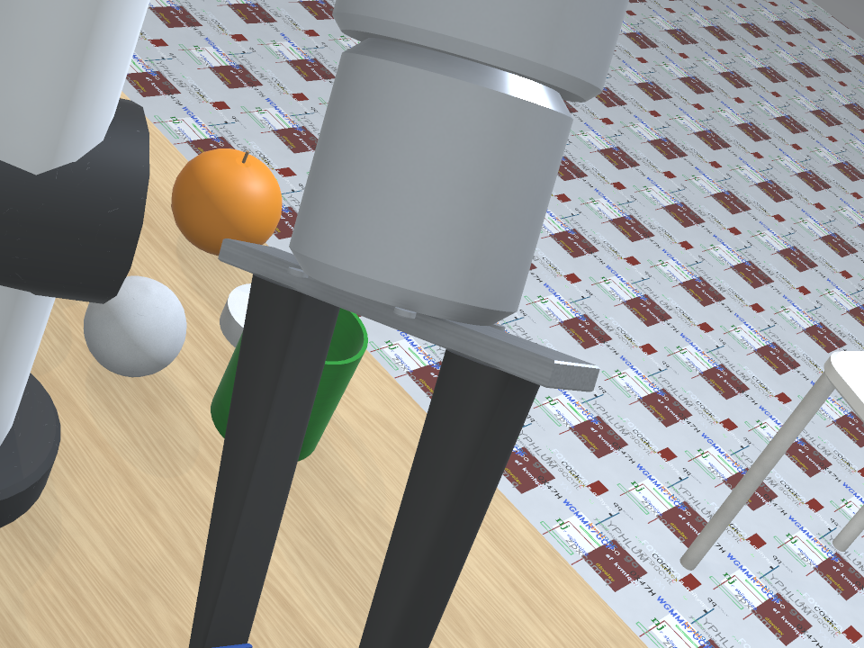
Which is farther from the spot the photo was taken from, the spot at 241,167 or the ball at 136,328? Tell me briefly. The more distant is the spot at 241,167.
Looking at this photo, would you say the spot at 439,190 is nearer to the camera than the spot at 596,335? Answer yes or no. Yes.
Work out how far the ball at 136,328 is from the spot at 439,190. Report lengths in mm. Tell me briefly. They're about 636 millimeters apart.
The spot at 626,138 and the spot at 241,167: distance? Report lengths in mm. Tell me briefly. roughly 2564 millimeters
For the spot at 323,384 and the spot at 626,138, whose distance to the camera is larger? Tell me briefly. The farther one is the spot at 626,138.
